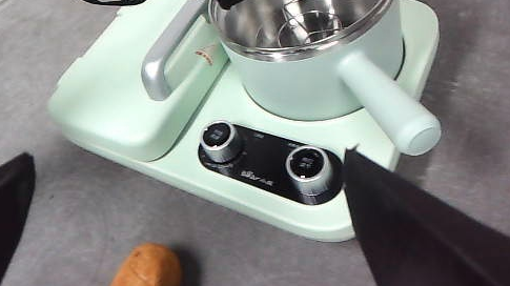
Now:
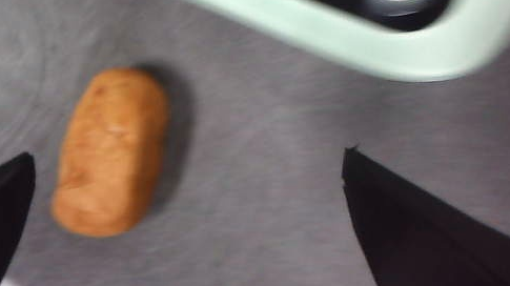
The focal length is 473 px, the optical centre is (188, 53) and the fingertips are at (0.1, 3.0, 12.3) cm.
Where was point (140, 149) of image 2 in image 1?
out of view
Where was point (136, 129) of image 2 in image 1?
[156, 277]
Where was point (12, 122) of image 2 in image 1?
out of view
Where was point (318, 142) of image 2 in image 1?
out of view
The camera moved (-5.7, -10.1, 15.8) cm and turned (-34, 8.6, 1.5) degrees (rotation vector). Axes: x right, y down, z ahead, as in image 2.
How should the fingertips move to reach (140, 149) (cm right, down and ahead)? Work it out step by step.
In image 1: out of view, so can't triangulate
Depth: about 25.1 cm
Right of the camera = (x - centre x) * depth / focal length = (140 - 188) * 25.1 / 473 = -2.5 cm
Down from the camera = (y - centre y) * depth / focal length = (149 - 53) * 25.1 / 473 = 5.1 cm
Offset = (right, down, depth) - fingertips = (-2.5, 5.1, 25.1) - (0.1, 3.0, 12.3) = (-2.6, 2.1, 12.8) cm
Is that point where the fingertips would close? no
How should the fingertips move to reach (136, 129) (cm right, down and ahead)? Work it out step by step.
In image 1: (156, 277)
Lens distortion: small
With the camera's turn undone = (156, 277) rotated by (34, -8.6, -1.5) degrees = (89, -17)
Disparity in y = -17 - 129 = -146 px
Pixels from centre = -17 - 53 = -70 px
Depth = (focal length * move down - pixels from centre * move ahead) / disparity = (473 * (-10.1) - (-70) * 15.8) / (-146) = (-4777.3 - (-1106)) / (-146) = -3671.3 / (-146) = 25.1 cm
Right of the camera = (x - centre x) * depth / focal length = (136 - 188) * 25.1 / 473 = -2.8 cm
Down from the camera = (y - centre y) * depth / focal length = (129 - 53) * 25.1 / 473 = 4.0 cm
Offset = (right, down, depth) - fingertips = (-2.8, 4.0, 25.1) - (0.1, 3.0, 12.3) = (-2.9, 1.0, 12.8) cm
Is that point where the fingertips would close? no
